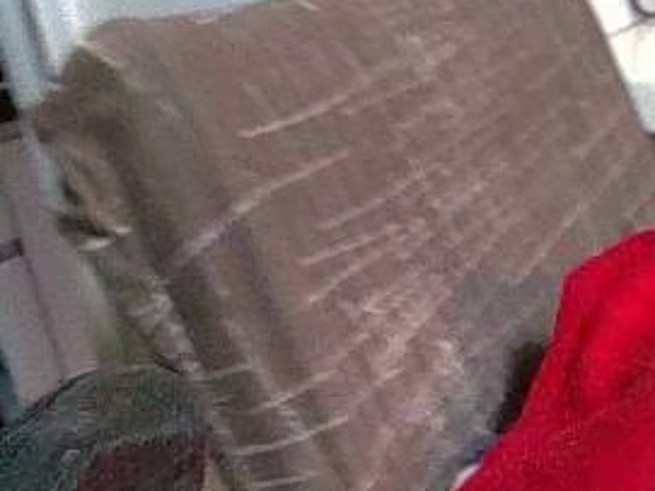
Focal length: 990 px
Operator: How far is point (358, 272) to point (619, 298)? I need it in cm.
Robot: approximately 10.1cm
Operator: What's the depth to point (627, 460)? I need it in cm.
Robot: approximately 28.7cm
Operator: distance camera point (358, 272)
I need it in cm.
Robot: approximately 38.6cm
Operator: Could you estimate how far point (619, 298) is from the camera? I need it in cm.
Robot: approximately 36.1cm
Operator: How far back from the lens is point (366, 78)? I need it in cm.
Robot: approximately 42.8cm
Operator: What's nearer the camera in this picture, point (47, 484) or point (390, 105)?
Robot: point (47, 484)
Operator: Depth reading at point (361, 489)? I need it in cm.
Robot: approximately 35.6cm
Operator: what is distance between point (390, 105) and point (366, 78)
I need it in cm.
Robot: approximately 1.6cm
